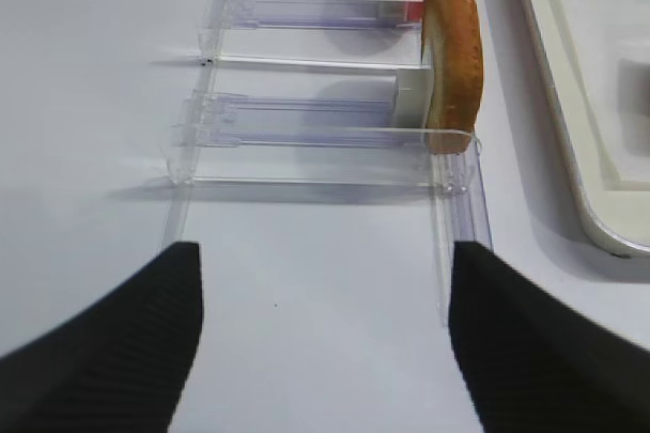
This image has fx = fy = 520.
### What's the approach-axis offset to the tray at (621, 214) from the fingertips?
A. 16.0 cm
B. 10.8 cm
A

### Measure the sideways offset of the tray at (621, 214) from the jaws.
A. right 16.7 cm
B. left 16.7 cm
A

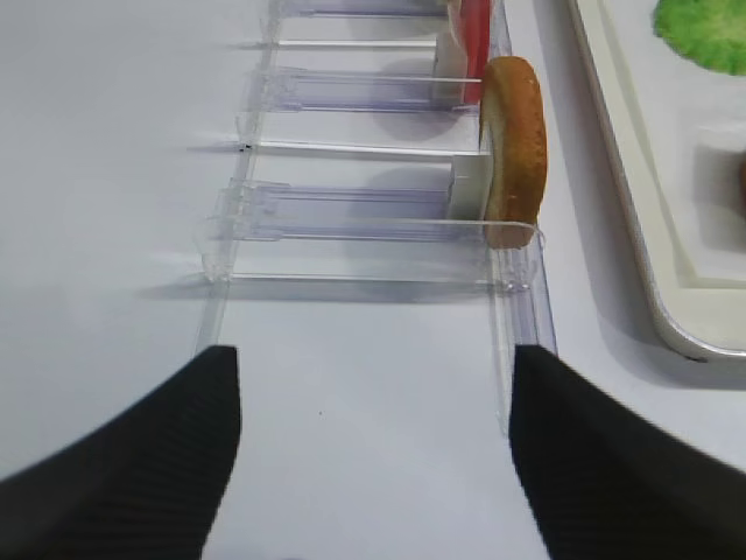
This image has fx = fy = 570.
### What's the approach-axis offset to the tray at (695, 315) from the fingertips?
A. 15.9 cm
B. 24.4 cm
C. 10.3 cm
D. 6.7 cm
A

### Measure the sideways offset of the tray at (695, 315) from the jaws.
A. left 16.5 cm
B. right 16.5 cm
B

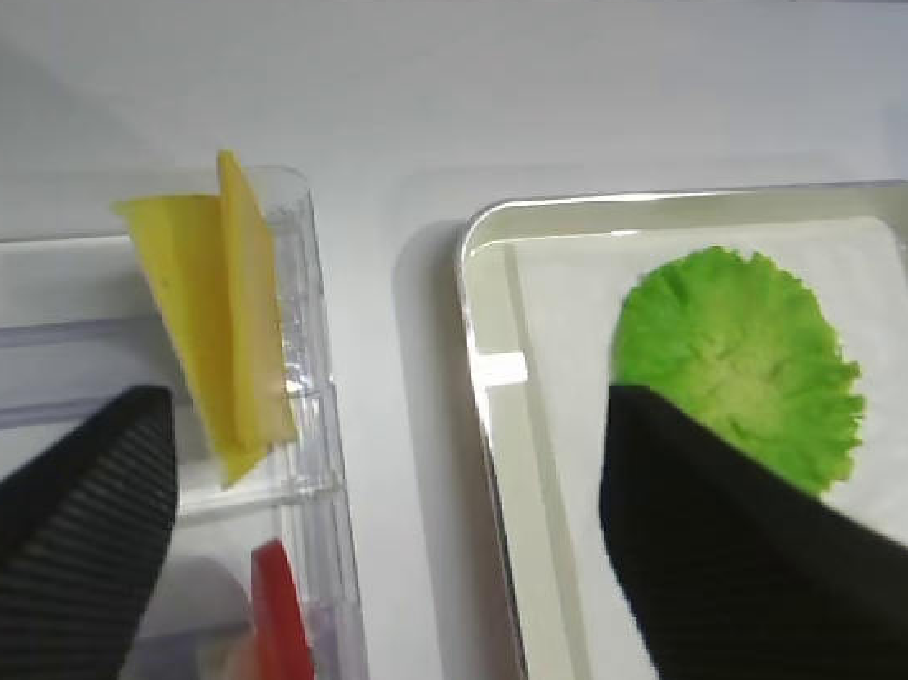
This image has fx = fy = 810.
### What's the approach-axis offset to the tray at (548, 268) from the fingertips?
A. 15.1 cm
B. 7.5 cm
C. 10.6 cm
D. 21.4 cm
D

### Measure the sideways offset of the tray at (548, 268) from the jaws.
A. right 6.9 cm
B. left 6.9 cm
A

